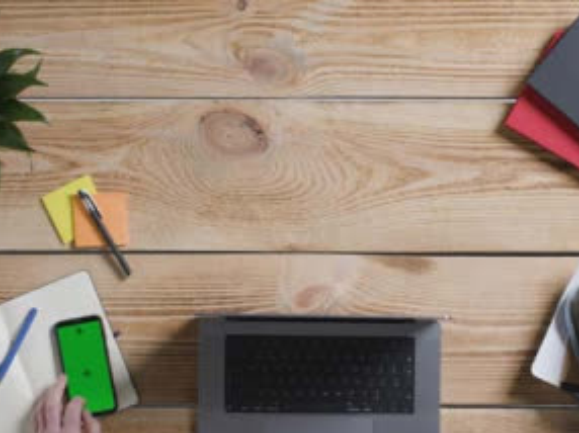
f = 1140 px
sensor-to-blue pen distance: 1.68 m
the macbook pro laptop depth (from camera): 1.68 m
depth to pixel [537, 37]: 1.70 m
